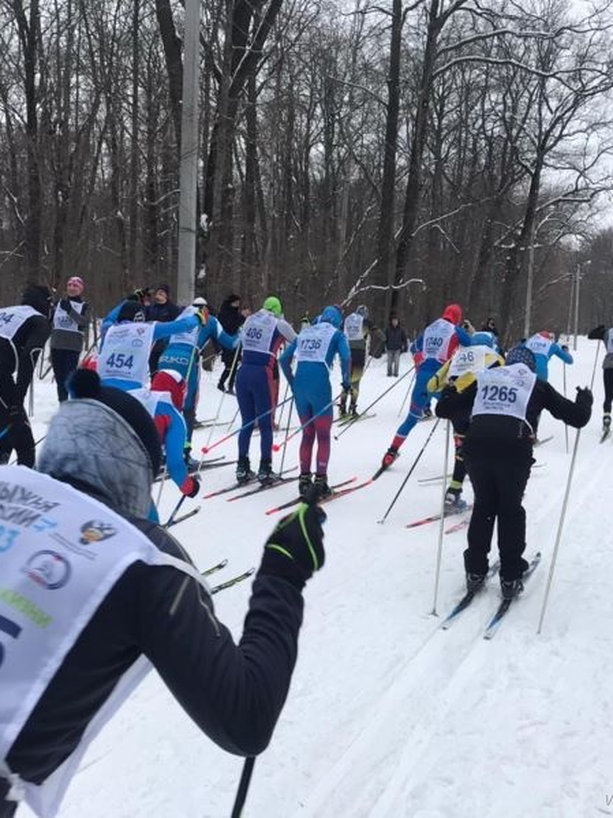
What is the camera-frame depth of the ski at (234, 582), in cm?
564.5
